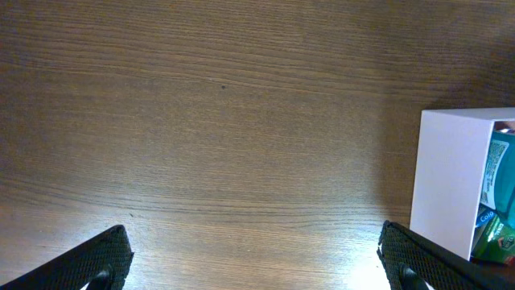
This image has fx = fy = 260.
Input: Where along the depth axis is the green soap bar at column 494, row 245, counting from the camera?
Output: 29.8 cm.
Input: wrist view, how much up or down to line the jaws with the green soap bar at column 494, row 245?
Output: 16.2 cm down.
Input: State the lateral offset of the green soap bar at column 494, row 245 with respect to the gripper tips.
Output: 27.2 cm to the right.
